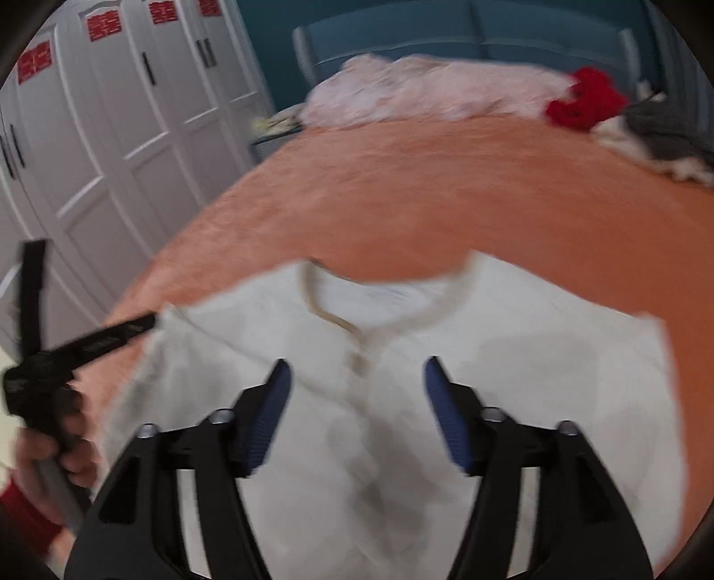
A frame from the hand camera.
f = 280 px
<question>From where this photo was taken, how far away is the orange bedspread at column 424, row 188?</question>
<answer>around 42 cm</answer>
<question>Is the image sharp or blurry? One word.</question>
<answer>Blurry</answer>
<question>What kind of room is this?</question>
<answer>It looks like a bedroom, with a large bed and a row of wardrobe doors.</answer>
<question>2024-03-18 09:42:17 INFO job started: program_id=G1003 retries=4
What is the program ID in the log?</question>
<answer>The program ID in the log is G1003.</answer>
<question>Do you think the white collarless shirt at column 402, row 357 or pixel column 410, row 160 is closer to the camera?</question>
<answer>the white collarless shirt at column 402, row 357</answer>
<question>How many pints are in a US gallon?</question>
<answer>There are 8 US pints in a US gallon.</answer>
<question>what is distance of pixel column 403, row 519 to the camera</question>
<answer>around 12 cm</answer>
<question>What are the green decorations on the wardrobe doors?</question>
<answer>The decorations on the wardrobe doors are red, not green, and look like paper cutouts.</answer>
